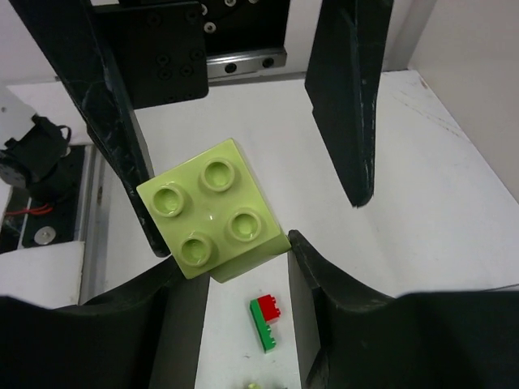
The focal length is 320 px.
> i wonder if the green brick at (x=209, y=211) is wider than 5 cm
no
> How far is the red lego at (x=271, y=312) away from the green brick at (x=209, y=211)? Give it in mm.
347 mm
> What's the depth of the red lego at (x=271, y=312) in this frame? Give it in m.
0.410 m
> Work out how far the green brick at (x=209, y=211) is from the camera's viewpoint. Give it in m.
0.095 m
